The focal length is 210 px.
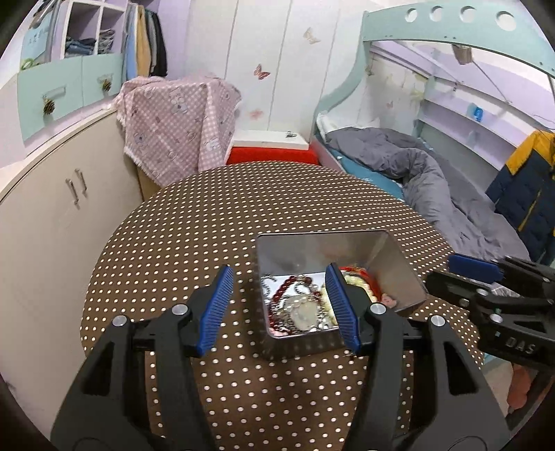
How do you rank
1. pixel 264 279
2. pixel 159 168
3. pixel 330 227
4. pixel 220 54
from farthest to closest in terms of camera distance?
pixel 220 54
pixel 159 168
pixel 330 227
pixel 264 279

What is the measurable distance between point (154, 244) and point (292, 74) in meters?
1.650

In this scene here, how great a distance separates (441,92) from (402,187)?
1.332 meters

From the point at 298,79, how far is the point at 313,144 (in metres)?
0.560

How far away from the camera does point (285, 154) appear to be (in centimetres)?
146.8

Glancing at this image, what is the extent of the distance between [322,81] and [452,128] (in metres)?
1.224

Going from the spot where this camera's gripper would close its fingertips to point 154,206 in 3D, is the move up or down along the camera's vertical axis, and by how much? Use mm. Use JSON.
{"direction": "up", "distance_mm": 47}

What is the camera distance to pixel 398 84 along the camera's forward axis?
1.488 m

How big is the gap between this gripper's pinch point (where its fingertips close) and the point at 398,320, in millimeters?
80

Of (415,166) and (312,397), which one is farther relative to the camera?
(415,166)

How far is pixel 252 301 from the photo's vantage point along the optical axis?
0.657 feet

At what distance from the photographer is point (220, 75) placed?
1.321 meters

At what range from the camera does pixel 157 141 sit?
890mm

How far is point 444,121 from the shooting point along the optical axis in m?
1.379

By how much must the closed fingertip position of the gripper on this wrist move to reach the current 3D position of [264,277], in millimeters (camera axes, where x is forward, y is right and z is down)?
(91, -14, 31)

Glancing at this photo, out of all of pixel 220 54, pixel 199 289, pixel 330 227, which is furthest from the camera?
pixel 220 54

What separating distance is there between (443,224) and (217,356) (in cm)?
83.0

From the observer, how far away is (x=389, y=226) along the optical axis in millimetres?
327

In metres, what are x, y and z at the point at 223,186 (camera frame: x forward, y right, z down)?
(0.355, -0.094, -0.049)

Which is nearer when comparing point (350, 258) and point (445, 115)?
point (350, 258)

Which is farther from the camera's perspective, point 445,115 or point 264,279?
point 445,115

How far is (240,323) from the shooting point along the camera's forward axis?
17.9 cm

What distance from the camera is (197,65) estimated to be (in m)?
1.224

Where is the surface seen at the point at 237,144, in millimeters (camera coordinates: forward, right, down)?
(1426, -286, -490)

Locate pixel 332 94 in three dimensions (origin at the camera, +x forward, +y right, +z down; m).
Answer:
(1.535, 0.448, -0.999)

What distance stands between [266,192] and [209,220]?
4.52 inches

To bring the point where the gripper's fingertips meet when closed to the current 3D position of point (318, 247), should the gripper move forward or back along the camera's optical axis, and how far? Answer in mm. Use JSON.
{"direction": "forward", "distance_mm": 74}
